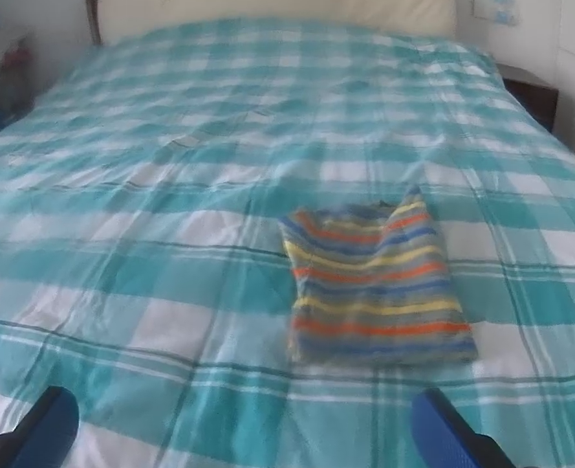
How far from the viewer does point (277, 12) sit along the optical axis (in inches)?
58.15

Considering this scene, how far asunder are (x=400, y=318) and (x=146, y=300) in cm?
27.6

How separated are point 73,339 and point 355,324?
0.30m

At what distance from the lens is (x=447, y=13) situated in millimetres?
1430

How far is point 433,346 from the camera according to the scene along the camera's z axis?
13.76 inches

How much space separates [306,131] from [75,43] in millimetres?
1703

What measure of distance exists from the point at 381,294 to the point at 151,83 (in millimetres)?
1229

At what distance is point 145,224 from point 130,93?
0.92m

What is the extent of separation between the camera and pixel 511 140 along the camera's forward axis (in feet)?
2.53

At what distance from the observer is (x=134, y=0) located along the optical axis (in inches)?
59.98

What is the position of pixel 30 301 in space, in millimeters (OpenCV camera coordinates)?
(-324, 80, 426)

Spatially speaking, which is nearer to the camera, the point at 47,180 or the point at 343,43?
the point at 47,180

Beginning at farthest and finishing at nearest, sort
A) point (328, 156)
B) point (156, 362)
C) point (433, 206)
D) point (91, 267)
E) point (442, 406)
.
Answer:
1. point (328, 156)
2. point (433, 206)
3. point (91, 267)
4. point (156, 362)
5. point (442, 406)

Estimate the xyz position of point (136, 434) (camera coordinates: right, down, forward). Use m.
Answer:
(-0.127, 0.170, 0.292)

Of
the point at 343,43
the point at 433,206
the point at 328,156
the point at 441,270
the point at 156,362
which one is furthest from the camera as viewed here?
the point at 343,43

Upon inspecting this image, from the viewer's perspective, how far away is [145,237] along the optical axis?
20.48 inches

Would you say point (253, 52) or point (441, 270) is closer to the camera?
point (441, 270)

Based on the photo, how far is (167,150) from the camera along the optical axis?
769 millimetres

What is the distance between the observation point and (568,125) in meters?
1.57

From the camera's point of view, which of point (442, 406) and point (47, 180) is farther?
point (47, 180)

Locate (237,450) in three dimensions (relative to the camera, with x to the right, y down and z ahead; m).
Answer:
(-0.038, 0.173, 0.285)

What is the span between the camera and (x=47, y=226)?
1.859ft

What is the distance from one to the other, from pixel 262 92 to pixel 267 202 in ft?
2.21
